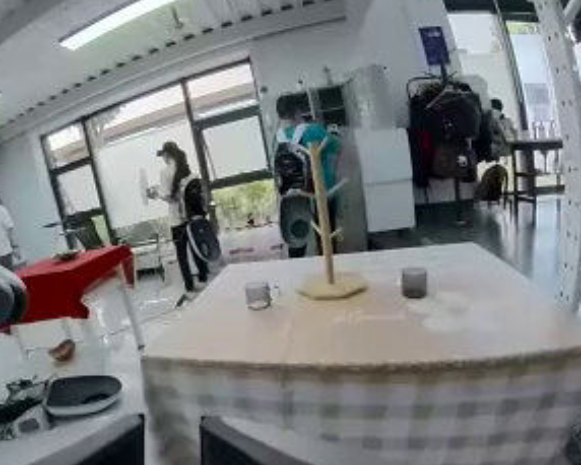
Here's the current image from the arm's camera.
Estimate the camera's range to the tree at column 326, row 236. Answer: 73.2 cm.
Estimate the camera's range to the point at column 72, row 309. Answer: 130.1 cm.
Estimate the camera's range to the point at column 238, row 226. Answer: 412.8 cm.
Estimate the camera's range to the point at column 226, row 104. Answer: 385.1 cm.
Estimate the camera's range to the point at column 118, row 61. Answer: 325.8 cm.
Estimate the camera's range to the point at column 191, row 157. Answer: 396.0 cm.
